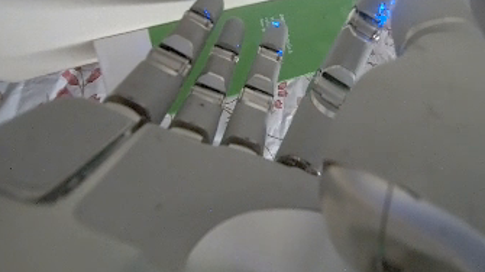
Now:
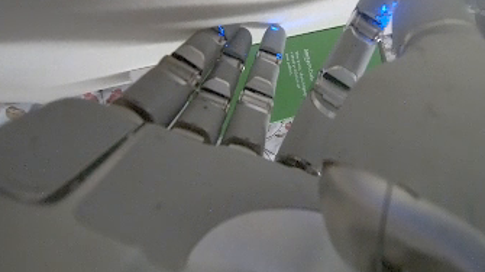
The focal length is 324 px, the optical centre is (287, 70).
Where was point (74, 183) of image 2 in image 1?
on the gripper
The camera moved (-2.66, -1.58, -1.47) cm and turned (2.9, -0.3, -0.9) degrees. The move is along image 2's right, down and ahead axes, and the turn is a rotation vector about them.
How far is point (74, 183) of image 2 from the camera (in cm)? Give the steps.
Same point in image 1: it moves with the camera, so can't triangulate
Estimated depth: about 5.8 cm
